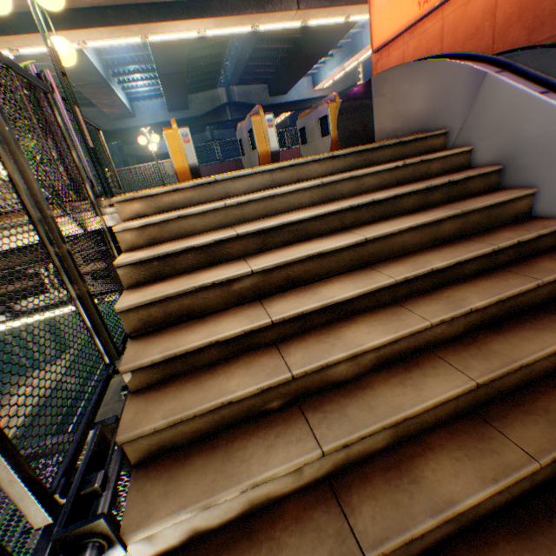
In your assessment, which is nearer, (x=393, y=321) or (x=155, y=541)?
(x=155, y=541)

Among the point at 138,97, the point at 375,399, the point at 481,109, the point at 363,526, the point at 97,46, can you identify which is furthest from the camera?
the point at 138,97

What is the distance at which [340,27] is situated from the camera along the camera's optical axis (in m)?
18.2

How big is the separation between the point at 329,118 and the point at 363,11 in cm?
1251

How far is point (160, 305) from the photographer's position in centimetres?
208

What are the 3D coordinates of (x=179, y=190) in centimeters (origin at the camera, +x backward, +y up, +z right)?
(-286, 90, -102)

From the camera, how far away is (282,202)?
2.84 metres

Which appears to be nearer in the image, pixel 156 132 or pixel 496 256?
pixel 496 256

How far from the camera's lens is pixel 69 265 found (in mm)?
2074

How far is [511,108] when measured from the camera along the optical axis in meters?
2.79

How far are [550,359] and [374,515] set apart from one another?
1564mm

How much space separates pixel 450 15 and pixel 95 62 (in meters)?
19.3

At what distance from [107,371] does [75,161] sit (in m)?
2.16

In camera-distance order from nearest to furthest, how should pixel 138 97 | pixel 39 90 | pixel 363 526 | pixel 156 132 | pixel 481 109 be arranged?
pixel 363 526 < pixel 39 90 < pixel 481 109 < pixel 138 97 < pixel 156 132

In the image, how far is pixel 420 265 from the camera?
2.30m

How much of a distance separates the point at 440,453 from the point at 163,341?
1.84 metres

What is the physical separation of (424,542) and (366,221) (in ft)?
7.68

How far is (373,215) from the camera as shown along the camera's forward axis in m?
2.77

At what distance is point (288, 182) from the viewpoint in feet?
10.4

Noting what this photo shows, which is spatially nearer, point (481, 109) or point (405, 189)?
point (405, 189)

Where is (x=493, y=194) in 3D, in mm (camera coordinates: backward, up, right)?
(-2910, 878, 2260)

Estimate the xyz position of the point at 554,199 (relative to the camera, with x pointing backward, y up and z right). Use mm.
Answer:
(-2662, 753, 2650)

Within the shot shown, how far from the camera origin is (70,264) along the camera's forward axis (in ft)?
6.81
